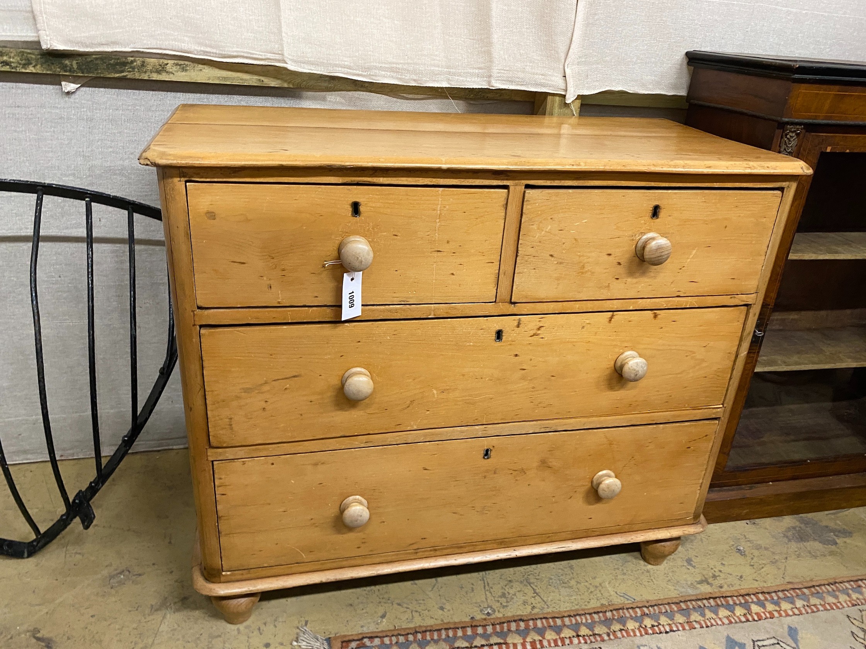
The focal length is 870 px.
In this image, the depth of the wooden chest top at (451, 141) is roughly 1.4 m.
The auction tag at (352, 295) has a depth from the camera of 1.3 m.
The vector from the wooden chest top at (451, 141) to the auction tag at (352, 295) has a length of 0.3 m.
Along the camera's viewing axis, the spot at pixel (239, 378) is 1.4 m out.
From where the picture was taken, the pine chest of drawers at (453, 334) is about 1.4 m away.
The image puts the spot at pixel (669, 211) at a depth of 1.4 m.
